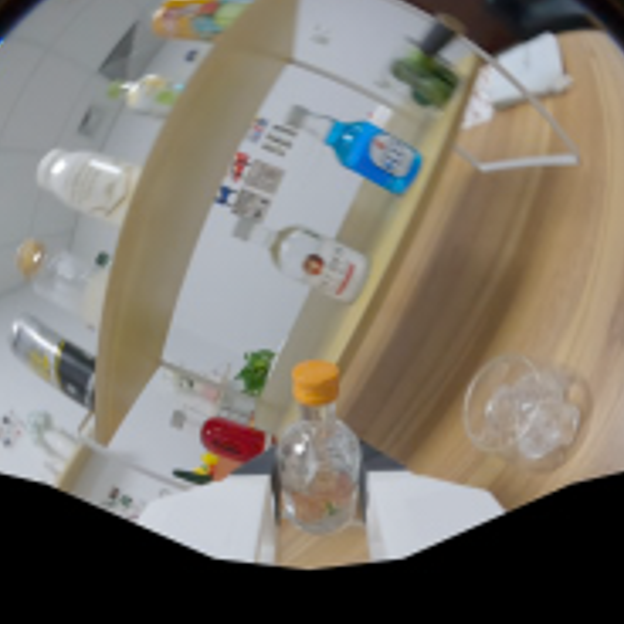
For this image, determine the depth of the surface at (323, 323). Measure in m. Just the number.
0.270
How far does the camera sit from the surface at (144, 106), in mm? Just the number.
155
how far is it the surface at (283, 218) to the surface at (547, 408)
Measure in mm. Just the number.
1958
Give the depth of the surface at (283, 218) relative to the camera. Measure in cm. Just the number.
192.9
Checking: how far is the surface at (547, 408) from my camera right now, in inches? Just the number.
5.0
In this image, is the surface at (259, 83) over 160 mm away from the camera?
yes
